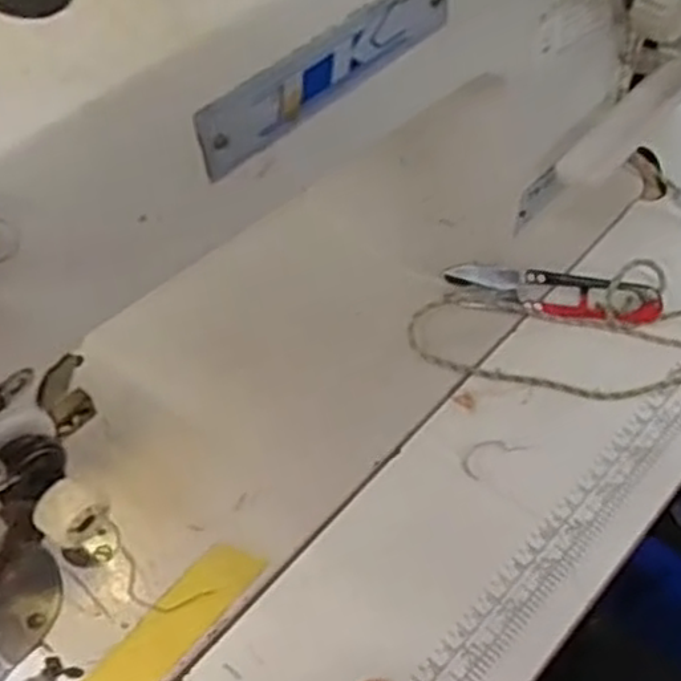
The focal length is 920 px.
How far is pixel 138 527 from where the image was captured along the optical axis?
15.86 inches

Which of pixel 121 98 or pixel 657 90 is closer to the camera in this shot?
pixel 121 98

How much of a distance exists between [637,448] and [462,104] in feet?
0.576

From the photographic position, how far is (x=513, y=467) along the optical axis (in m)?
0.419

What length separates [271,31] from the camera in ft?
0.895

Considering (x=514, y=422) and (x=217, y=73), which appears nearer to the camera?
(x=217, y=73)

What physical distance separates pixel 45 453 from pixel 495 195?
25.9 cm

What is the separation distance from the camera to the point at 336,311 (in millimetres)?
458

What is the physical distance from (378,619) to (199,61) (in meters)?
0.231

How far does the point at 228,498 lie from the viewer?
41.1 centimetres

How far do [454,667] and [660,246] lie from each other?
0.852ft

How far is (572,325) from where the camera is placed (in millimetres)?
464

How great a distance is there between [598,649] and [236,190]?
882mm

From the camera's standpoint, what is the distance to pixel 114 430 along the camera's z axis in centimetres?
42.9

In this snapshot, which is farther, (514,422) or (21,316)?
(514,422)

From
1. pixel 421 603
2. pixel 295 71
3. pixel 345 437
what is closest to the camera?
pixel 295 71

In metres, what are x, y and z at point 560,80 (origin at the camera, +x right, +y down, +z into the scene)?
(0.100, -0.117, 0.431)

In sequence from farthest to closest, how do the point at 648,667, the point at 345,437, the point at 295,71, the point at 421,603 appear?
the point at 648,667
the point at 345,437
the point at 421,603
the point at 295,71

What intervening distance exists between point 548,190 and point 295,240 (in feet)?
0.432

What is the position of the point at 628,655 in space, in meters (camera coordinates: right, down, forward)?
(0.330, 0.359, 1.002)

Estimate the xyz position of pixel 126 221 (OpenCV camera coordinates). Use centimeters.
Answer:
(-5.9, -3.2, 26.5)

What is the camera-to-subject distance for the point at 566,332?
46.1cm

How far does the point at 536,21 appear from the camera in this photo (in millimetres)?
376
